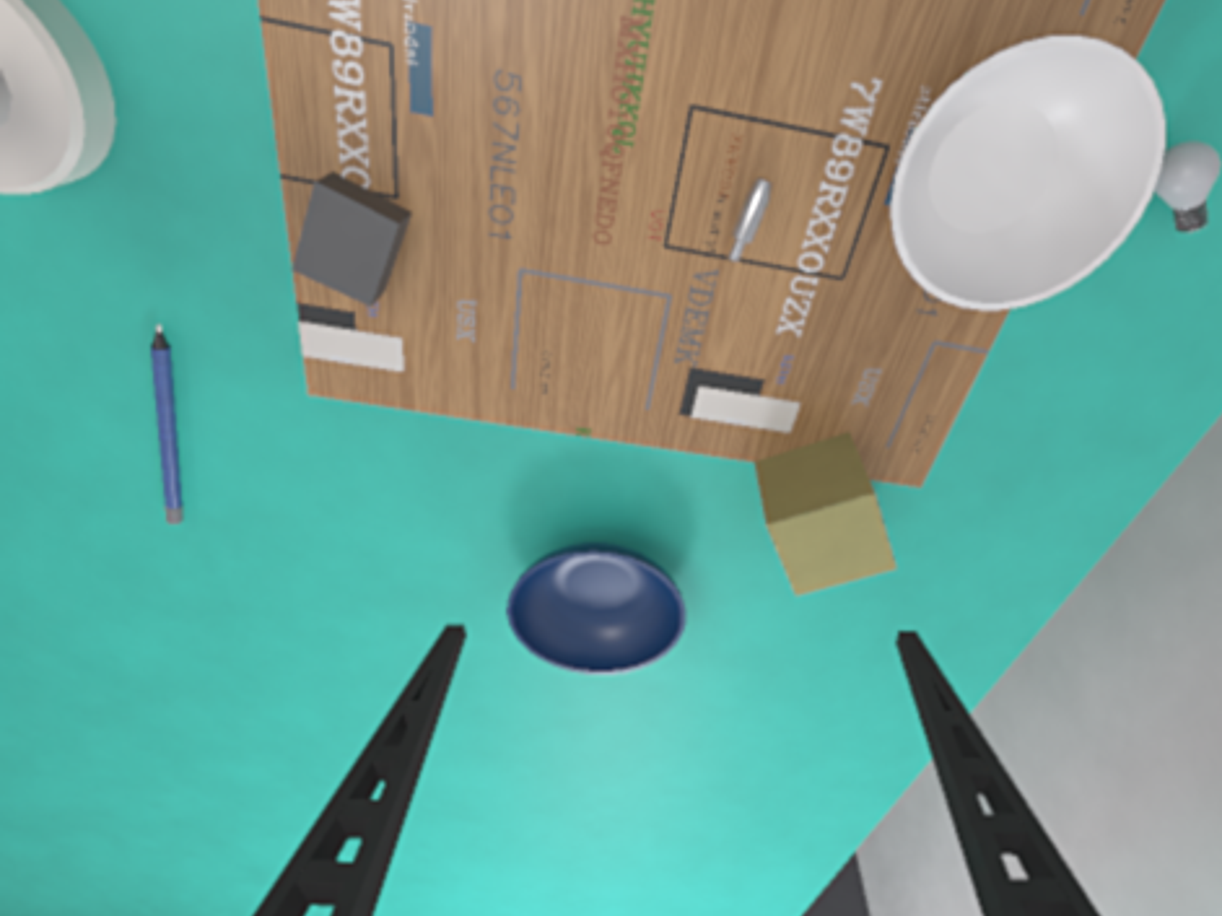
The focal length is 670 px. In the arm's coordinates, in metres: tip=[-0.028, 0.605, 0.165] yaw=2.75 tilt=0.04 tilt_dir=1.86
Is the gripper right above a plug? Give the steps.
Plug: pixel (751, 216)
Spot straight below the gripper: (671, 292)
Offset right in the picture ≈ 0.035 m
Offset up in the picture ≈ 0.038 m
Picture right, in the arm's axes = (cos(yaw), sin(yaw)) = (cos(2.75), sin(2.75)) = (-0.924, 0.382)
Picture up, in the arm's axes = (-sin(yaw), cos(yaw)) = (-0.382, -0.924)
Move = offset right * picture right + offset up * picture up = 0.035 * (-0.924, 0.382) + 0.038 * (-0.382, -0.924) = (-0.047, -0.022) m
Goal = tip + move = (-0.028, 0.605) + (-0.047, -0.022) = (-0.075, 0.583) m
Distance to move = sqrt((-0.047)^2 + (-0.022)^2) = 0.052 m
Lined up (within 0.02 m)? 0.052 >= 0.02, so no
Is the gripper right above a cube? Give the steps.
Cube: pixel (823, 515)
Spot straight below the gripper: (671, 292)
Offset right in the picture ≈ 0.074 m
Offset up in the picture ≈ -0.096 m
Picture right, in the arm's axes = (cos(yaw), sin(yaw)) = (cos(2.75), sin(2.75)) = (-0.924, 0.382)
Picture up, in the arm's axes = (-sin(yaw), cos(yaw)) = (-0.382, -0.924)
Move = offset right * picture right + offset up * picture up = 0.074 * (-0.924, 0.382) + (-0.096) * (-0.382, -0.924) = (-0.032, 0.117) m
Goal = tip + move = (-0.028, 0.605) + (-0.032, 0.117) = (-0.060, 0.722) m
Distance to move = sqrt((-0.032)^2 + 0.117^2) = 0.121 m
Lined up (within 0.02 m)? 0.121 >= 0.02, so no
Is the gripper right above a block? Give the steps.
Block: pixel (351, 240)
Spot straight below the gripper: (671, 292)
Offset right in the picture ≈ -0.140 m
Offset up in the picture ≈ 0.032 m
Picture right, in the arm's axes = (cos(yaw), sin(yaw)) = (cos(2.75), sin(2.75)) = (-0.924, 0.382)
Picture up, in the arm's axes = (-sin(yaw), cos(yaw)) = (-0.382, -0.924)
Move = offset right * picture right + offset up * picture up = -0.140 * (-0.924, 0.382) + 0.032 * (-0.382, -0.924) = (0.117, -0.083) m
Goal = tip + move = (-0.028, 0.605) + (0.117, -0.083) = (0.089, 0.522) m
Distance to move = sqrt(0.117^2 + (-0.083)^2) = 0.143 m
Lined up (within 0.02 m)? 0.143 >= 0.02, so no
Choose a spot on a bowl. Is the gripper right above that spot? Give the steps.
Bowl: pixel (1028, 172)
Spot straight below the gripper: (671, 292)
Offset right in the picture ≈ 0.155 m
Offset up in the picture ≈ 0.053 m
Picture right, in the arm's axes = (cos(yaw), sin(yaw)) = (cos(2.75), sin(2.75)) = (-0.924, 0.382)
Picture up, in the arm's axes = (-sin(yaw), cos(yaw)) = (-0.382, -0.924)
Move = offset right * picture right + offset up * picture up = 0.155 * (-0.924, 0.382) + 0.053 * (-0.382, -0.924) = (-0.163, 0.010) m
Goal = tip + move = (-0.028, 0.605) + (-0.163, 0.010) = (-0.191, 0.615) m
Distance to move = sqrt((-0.163)^2 + 0.010^2) = 0.163 m
Lined up (within 0.02 m)? 0.163 >= 0.02, so no
